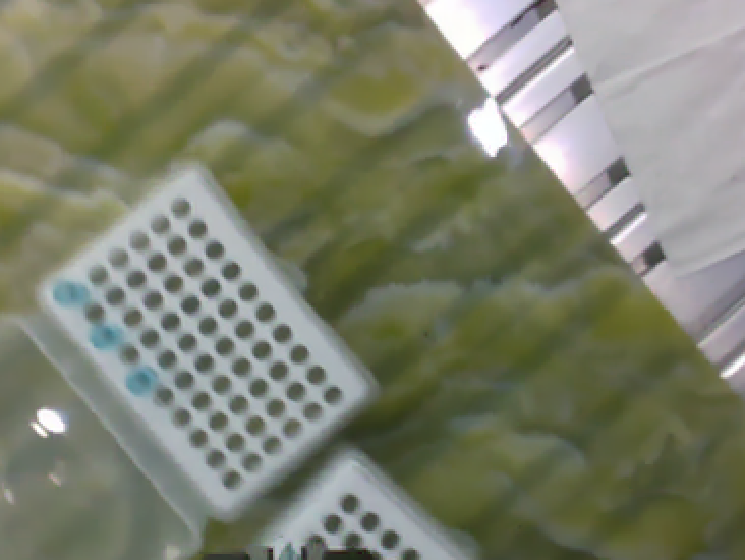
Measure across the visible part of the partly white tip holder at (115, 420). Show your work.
True span ~ 11.8 cm
Edges: (39, 314), (209, 517)
Apparent span = sqrt((209 - 39)**2 + (517 - 314)**2) = 265 px
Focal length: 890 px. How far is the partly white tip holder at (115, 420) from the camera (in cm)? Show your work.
Depth = focal length * true span / apparent span = 890 * 11.8 / 265 = 39.6 cm
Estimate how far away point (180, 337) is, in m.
0.347
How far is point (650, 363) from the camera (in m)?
0.404
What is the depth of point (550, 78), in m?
0.394
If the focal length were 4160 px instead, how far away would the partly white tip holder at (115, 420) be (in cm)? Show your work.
Depth = focal length * true span / apparent span = 4160 * 11.8 / 265 = 185.2 cm
